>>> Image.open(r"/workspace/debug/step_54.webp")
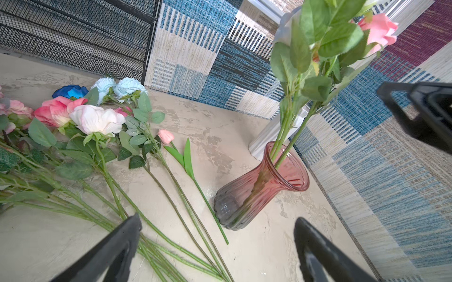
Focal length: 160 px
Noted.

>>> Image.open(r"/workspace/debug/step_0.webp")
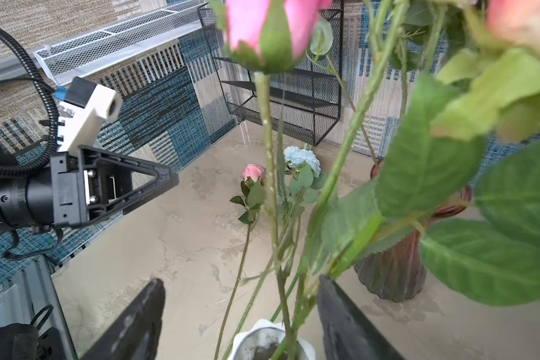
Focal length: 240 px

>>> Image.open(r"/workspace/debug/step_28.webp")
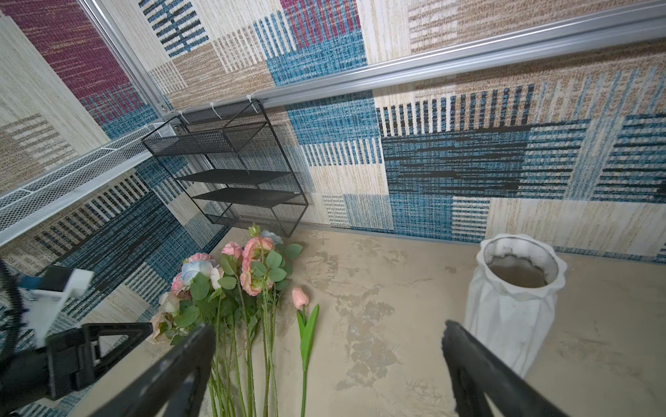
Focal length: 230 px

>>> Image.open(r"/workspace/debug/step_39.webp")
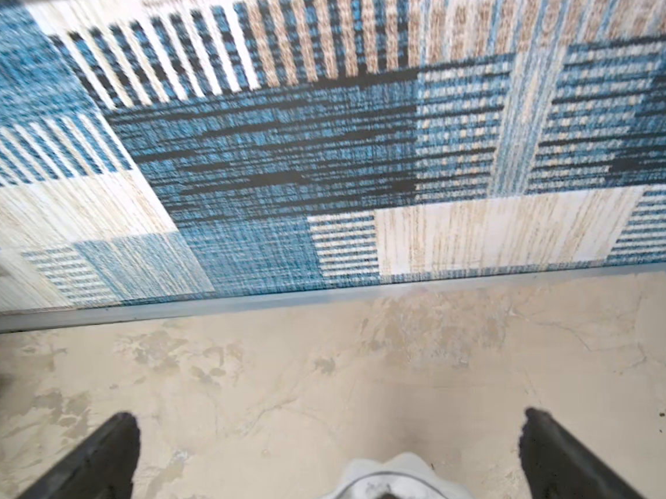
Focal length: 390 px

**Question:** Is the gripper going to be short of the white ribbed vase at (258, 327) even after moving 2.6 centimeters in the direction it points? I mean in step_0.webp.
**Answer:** yep

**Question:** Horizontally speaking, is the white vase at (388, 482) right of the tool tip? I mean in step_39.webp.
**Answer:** yep

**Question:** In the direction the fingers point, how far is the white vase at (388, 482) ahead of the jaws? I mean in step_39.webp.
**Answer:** That'd be 2.8 centimeters.

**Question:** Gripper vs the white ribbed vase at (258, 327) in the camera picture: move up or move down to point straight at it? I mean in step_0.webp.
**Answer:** Down in the wrist-cam view.

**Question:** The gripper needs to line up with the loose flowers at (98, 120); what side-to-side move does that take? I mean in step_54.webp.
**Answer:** 23.6 centimeters to the left, more or less.

